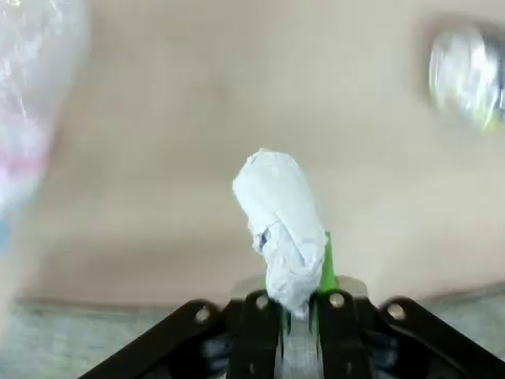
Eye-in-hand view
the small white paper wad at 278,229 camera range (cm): 12
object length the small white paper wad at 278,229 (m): 0.05
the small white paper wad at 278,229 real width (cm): 2
